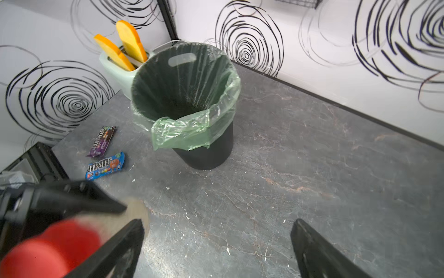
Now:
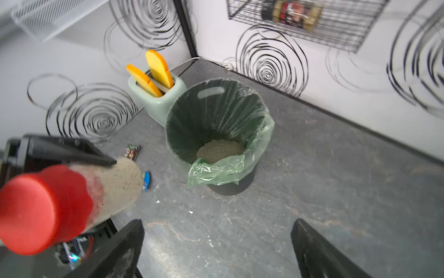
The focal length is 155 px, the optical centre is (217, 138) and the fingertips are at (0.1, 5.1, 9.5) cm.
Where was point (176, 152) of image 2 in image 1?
[144, 116]
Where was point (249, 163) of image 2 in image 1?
[215, 118]
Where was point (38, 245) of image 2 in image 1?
out of view
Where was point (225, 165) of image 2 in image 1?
[189, 119]
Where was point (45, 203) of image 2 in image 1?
out of view
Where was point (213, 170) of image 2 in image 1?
[177, 125]
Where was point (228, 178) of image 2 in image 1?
[197, 139]
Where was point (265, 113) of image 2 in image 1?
[232, 70]
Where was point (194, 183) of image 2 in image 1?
[160, 141]
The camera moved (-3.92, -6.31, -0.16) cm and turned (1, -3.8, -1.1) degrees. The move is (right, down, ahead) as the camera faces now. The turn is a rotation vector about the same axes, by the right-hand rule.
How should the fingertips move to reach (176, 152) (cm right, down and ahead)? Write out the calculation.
Match in image 1: (144, 116)
Lens distortion: small, but non-square pixels can throw off triangulation
Estimated depth ≈ 28.2 cm
Right of the camera ≈ -7.5 cm
Down from the camera ≈ 2.4 cm
Offset = (right, down, depth) − fingertips = (-7.5, 2.4, 28.2) − (0.1, 5.1, 9.5) = (-7.6, -2.7, 18.7) cm
Between the fingers? no
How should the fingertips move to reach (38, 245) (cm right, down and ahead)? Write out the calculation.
Match in image 1: out of view, so can't triangulate
Estimated depth ≈ 12.1 cm
Right of the camera ≈ -14.0 cm
Down from the camera ≈ 7.8 cm
Offset = (right, down, depth) − fingertips = (-14.0, 7.8, 12.1) − (0.1, 5.1, 9.5) = (-14.1, 2.7, 2.6) cm
Between the fingers? no
